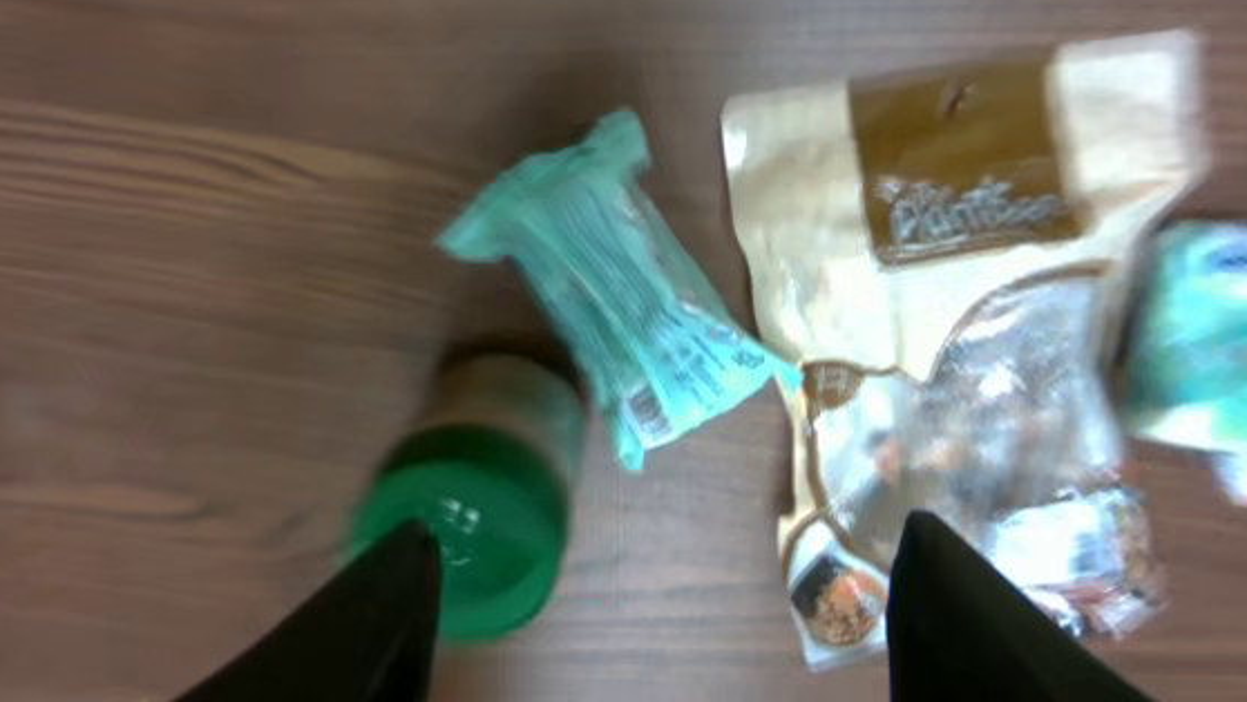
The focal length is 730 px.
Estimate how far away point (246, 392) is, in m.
0.298
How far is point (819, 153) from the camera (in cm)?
25.1
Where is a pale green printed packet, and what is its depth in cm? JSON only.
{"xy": [562, 217], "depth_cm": 23.3}
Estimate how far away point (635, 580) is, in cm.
32.0
